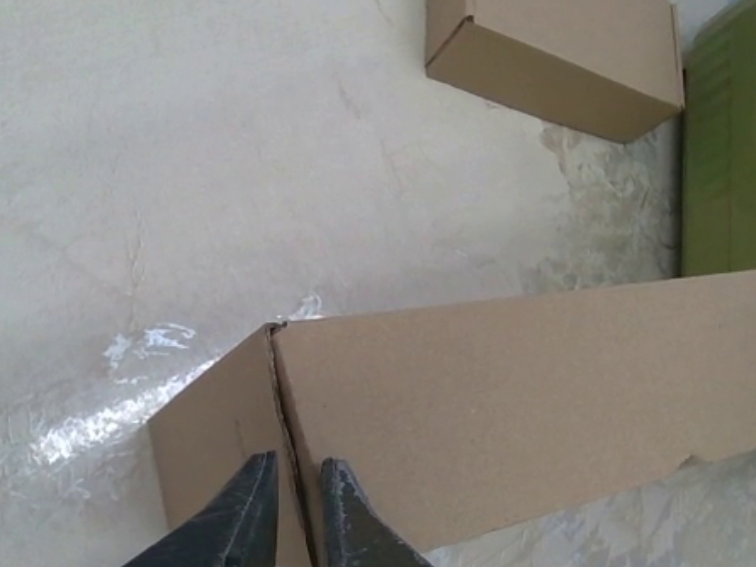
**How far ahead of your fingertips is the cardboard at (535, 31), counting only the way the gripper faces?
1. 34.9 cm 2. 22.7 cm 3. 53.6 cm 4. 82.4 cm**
1

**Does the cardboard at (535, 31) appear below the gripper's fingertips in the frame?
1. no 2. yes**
1

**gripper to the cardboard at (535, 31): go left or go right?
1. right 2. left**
1

